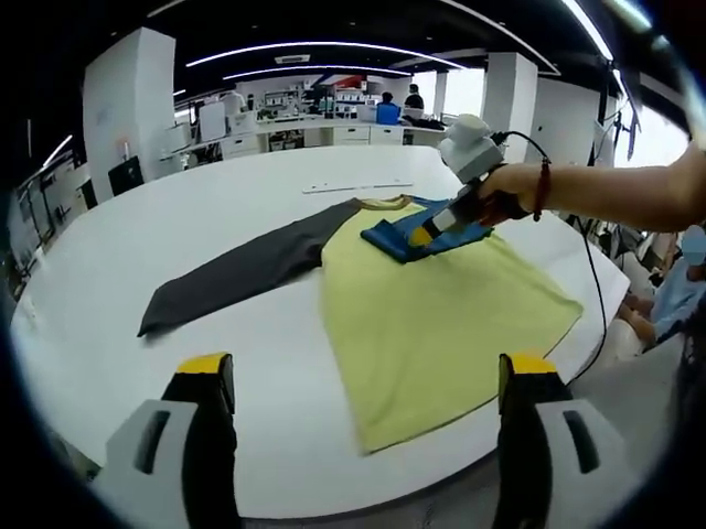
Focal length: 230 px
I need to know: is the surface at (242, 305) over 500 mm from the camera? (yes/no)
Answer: no
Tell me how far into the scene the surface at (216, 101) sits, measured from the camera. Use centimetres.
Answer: Roughly 153.4 cm.
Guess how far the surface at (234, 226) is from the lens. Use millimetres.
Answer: Approximately 402 mm.
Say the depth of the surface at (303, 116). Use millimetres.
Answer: Looks like 4418 mm.
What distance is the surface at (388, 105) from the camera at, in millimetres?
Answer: Roughly 2268 mm.
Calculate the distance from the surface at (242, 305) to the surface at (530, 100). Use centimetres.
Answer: Somewhere around 516.9 cm.
